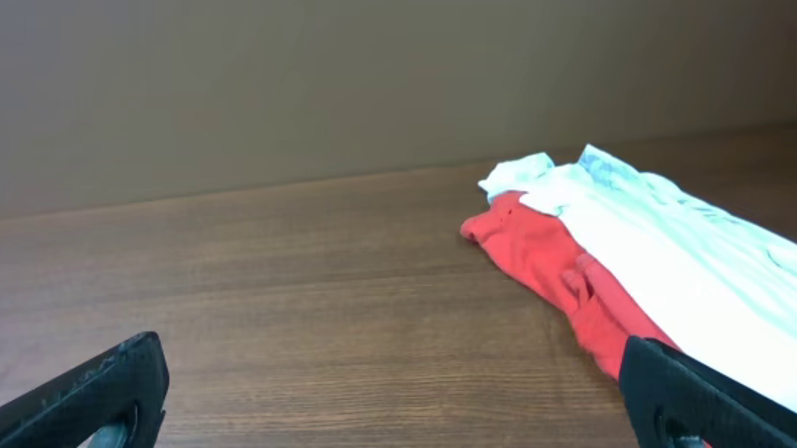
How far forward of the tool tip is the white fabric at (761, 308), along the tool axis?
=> around 15.9 cm
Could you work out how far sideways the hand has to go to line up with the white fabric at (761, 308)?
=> 21.8 cm right
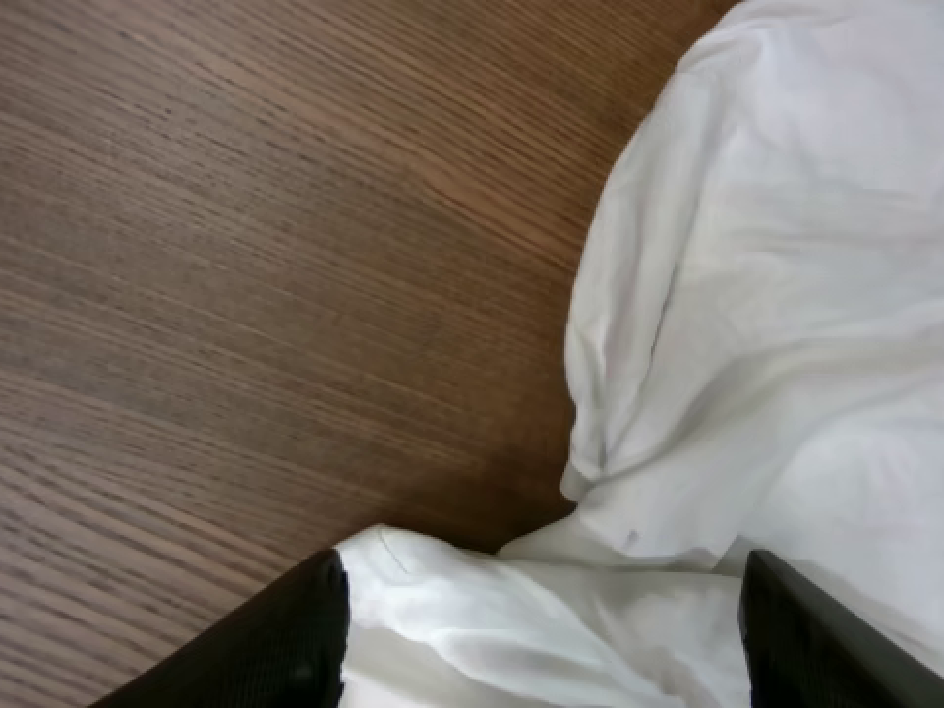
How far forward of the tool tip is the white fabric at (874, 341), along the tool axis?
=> around 14.1 cm
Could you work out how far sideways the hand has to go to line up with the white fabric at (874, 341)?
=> 11.9 cm right
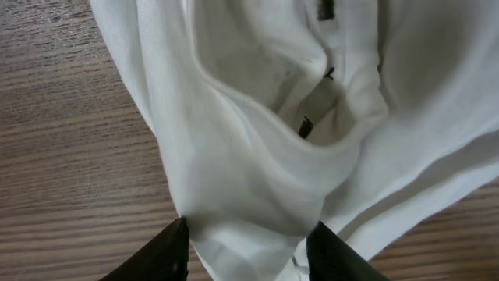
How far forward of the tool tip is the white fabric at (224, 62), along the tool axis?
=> around 1.0 cm
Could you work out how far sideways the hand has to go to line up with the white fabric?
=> 0.7 cm left
